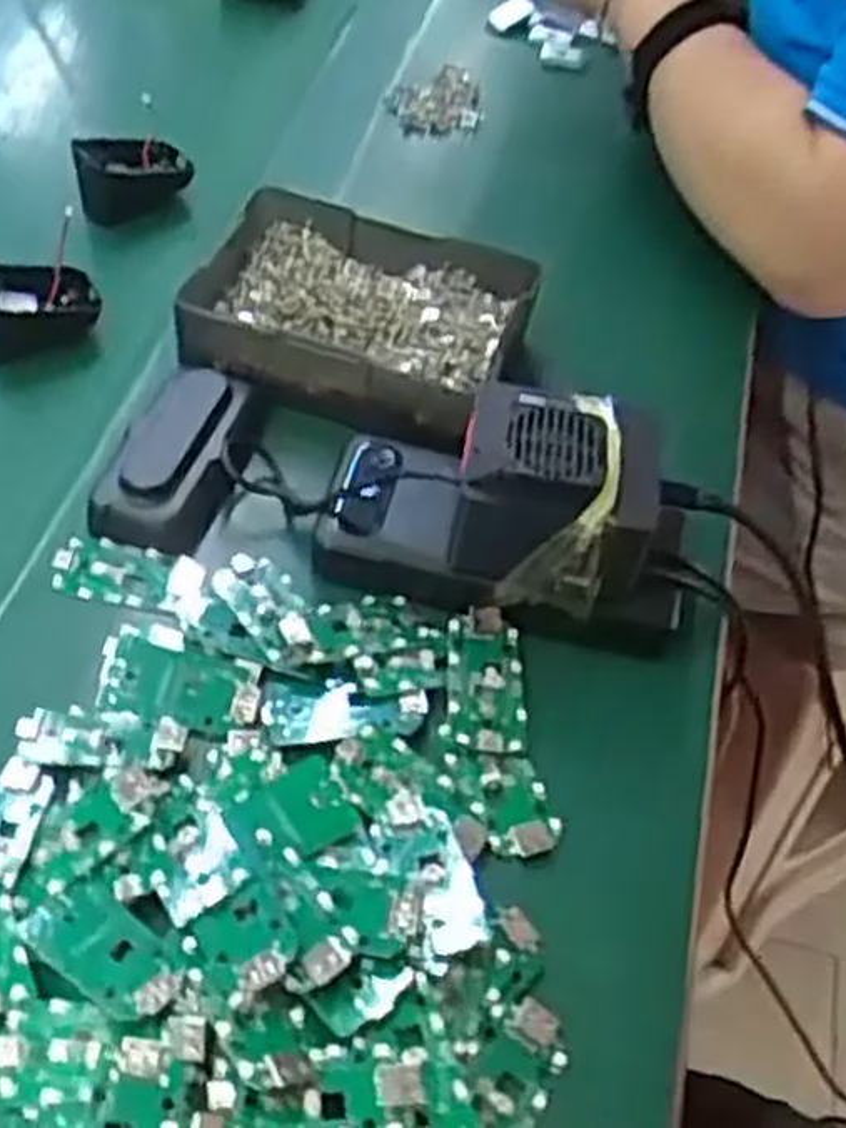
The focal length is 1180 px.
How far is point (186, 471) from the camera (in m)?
0.532
